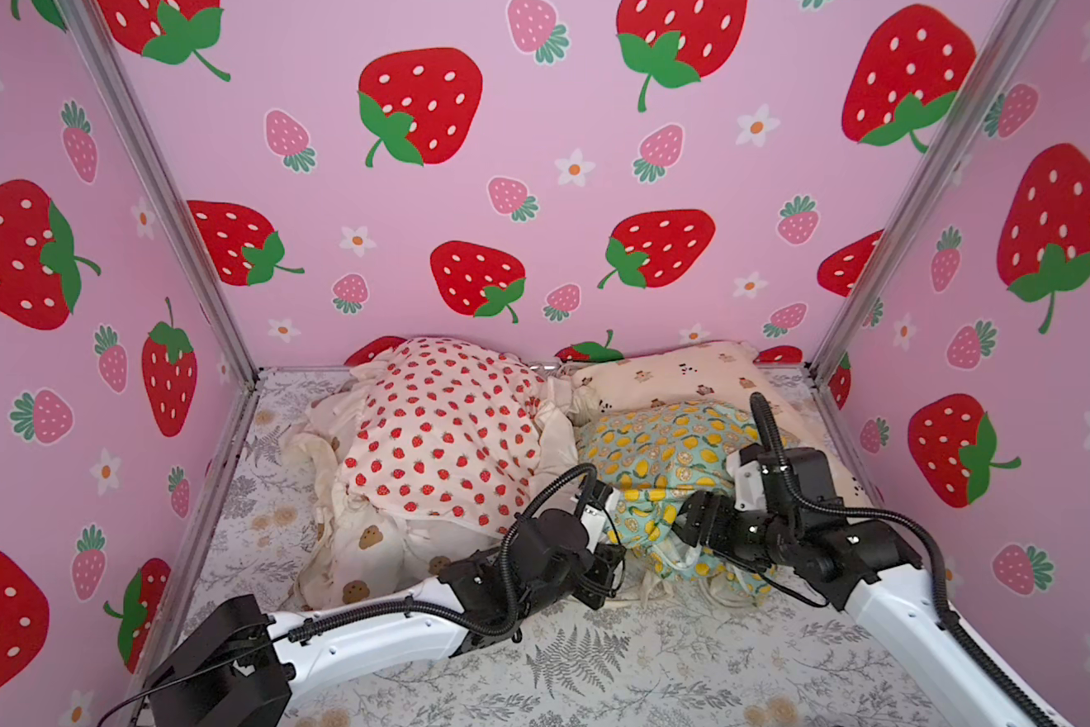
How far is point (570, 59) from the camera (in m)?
0.835
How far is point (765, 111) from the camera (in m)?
0.890
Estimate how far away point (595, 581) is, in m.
0.696
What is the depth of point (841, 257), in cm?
108.7
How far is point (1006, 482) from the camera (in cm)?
81.5
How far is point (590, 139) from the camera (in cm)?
92.6
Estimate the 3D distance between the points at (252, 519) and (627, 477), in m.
0.633
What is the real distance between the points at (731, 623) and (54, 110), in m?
1.150
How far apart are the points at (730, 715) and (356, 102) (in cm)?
102.1
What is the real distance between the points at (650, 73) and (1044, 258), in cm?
55.9
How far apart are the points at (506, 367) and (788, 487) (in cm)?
57.0
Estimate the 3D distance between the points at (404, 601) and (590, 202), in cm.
74.7
